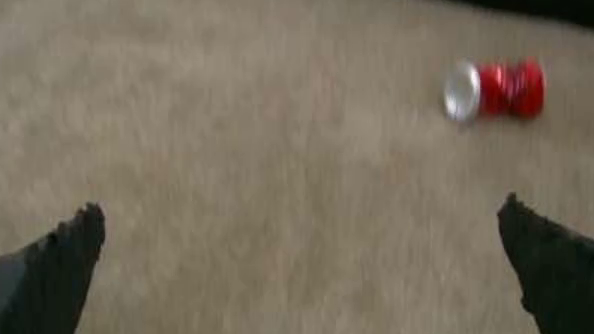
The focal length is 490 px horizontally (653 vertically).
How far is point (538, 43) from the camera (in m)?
0.742
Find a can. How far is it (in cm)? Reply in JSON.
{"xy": [485, 90], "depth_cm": 61.1}
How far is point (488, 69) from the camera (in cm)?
61.2
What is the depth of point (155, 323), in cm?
44.5
